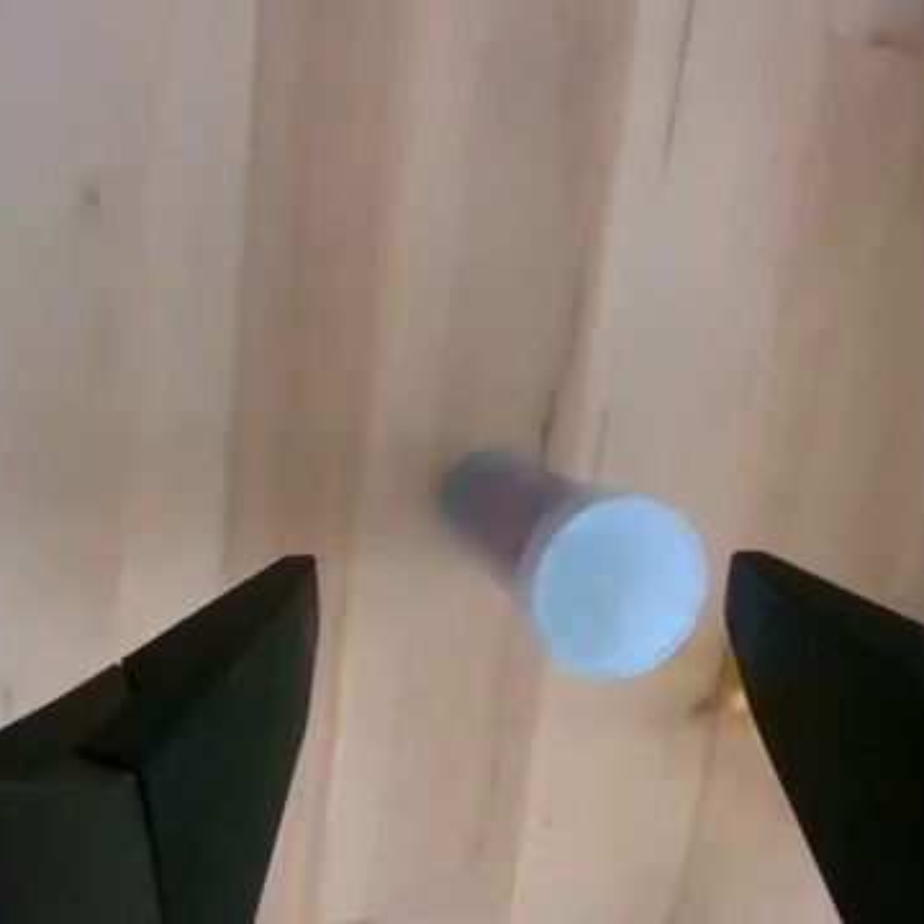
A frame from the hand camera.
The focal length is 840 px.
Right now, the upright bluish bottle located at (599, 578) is 0.9 cm from the gripper tips.
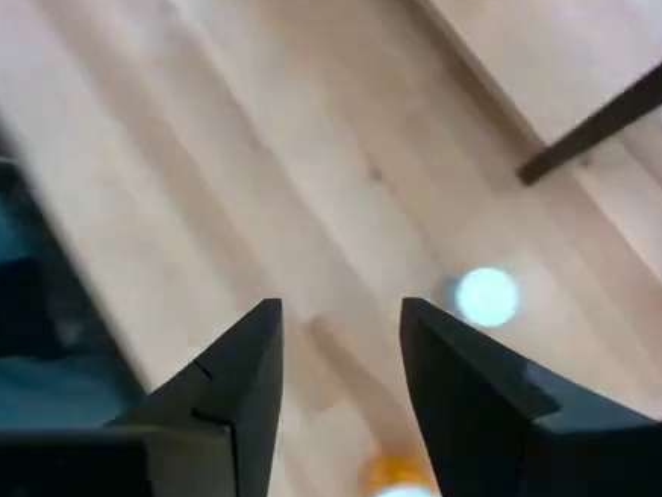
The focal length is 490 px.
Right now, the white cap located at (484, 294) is 13.3 cm from the gripper tips.
